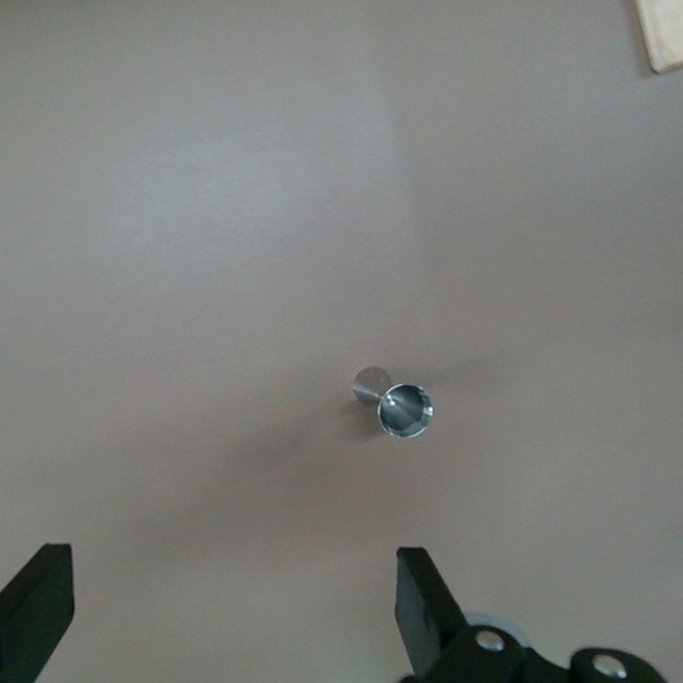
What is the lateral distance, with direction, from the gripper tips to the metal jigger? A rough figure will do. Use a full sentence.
Taken left-right from the claw, the metal jigger is located 13 cm right.
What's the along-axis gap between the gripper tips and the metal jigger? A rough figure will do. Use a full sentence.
The approach-axis offset between the TCP and the metal jigger is 32 cm.
